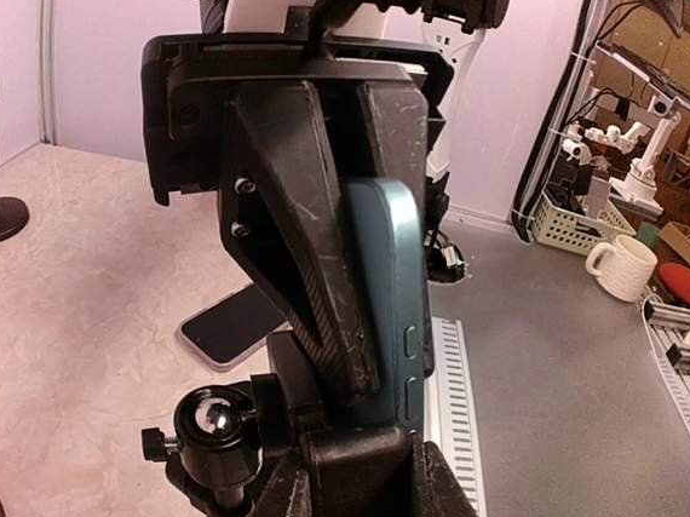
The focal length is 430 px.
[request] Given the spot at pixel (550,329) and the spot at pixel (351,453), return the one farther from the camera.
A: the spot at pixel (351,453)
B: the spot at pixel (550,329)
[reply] B
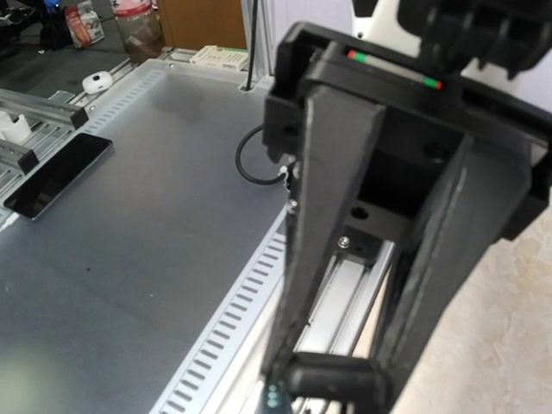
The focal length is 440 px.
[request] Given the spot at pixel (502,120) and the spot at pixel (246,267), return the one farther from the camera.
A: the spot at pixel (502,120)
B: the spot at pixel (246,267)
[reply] B
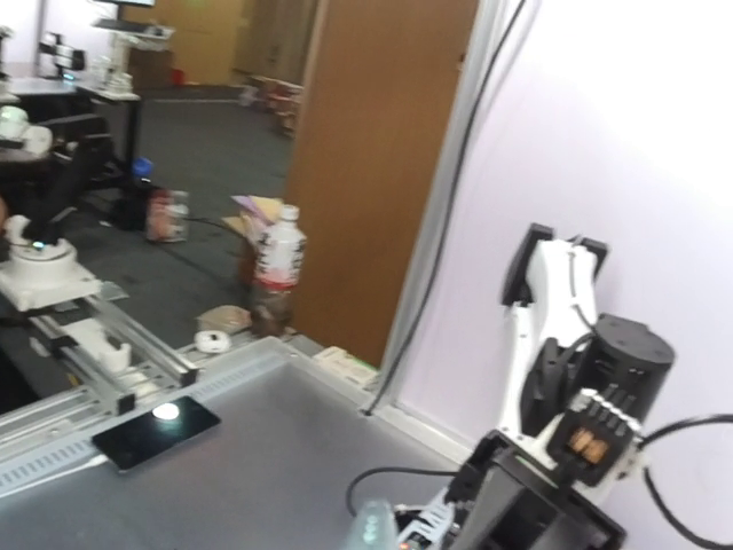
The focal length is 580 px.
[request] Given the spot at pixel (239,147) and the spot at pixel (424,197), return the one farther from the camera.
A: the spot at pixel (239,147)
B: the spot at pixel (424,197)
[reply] A
